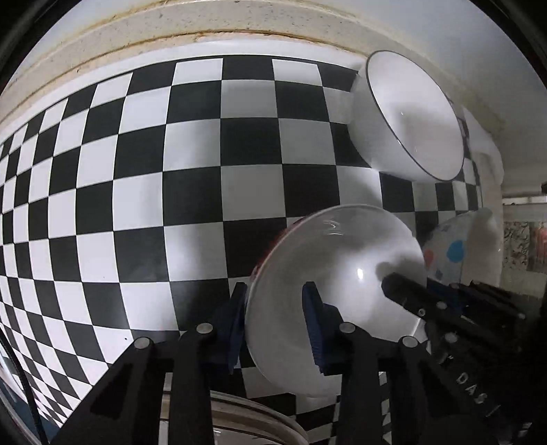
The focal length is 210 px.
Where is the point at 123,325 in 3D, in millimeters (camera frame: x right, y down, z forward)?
(-123, 83, 127)

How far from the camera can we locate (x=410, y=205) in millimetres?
182

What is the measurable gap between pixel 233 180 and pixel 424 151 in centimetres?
18.8

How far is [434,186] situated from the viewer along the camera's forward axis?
0.192 meters

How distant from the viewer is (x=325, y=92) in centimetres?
17.0

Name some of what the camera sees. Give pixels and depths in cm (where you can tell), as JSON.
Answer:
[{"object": "plain white bowl", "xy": [342, 259], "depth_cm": 15.0}, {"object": "black-and-white checked cloth", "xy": [133, 169], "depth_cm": 13.6}, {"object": "black-rimmed white bowl", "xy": [411, 114]}]

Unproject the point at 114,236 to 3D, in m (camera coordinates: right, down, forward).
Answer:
(-0.123, 0.009, 0.131)

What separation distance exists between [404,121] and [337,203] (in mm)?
131

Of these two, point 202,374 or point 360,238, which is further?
point 360,238

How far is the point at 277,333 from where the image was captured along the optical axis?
129mm

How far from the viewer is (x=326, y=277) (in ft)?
0.496

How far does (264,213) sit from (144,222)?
9.0cm

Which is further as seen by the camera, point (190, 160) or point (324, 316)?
point (190, 160)

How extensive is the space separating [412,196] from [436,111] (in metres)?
0.100

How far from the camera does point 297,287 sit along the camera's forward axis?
0.487 feet

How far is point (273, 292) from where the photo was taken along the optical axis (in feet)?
0.449

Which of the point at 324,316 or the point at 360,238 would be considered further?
the point at 360,238

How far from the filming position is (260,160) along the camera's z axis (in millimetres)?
155
